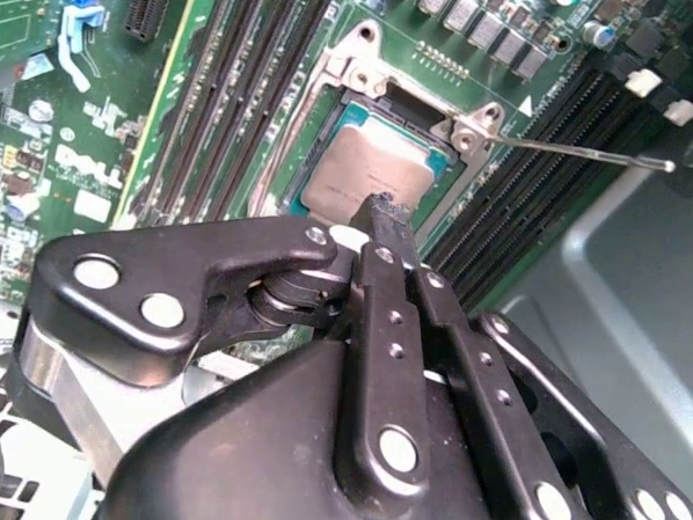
lens-to-point at [197, 39] distance (inches): 5.7
the point at [272, 153] distance from lens (inches): 7.1
d(the point at [197, 39], the point at [36, 243]) (inches): 4.9
lens-to-point at [64, 453] distance (inches): 9.7
